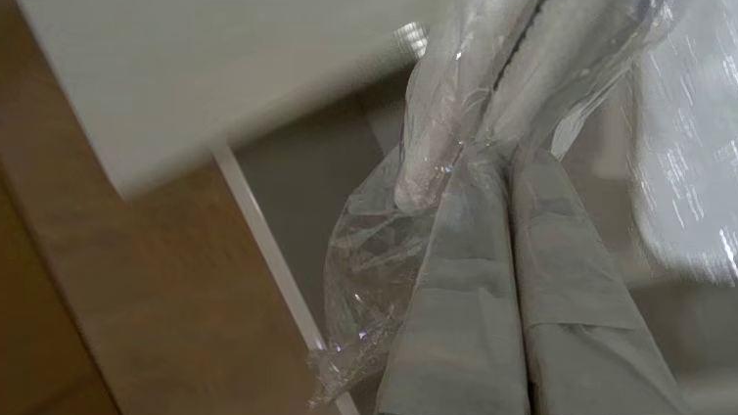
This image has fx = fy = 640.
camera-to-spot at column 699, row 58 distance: 375 mm
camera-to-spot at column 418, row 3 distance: 254 mm
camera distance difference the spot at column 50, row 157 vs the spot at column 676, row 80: 1168 mm
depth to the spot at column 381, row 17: 266 mm
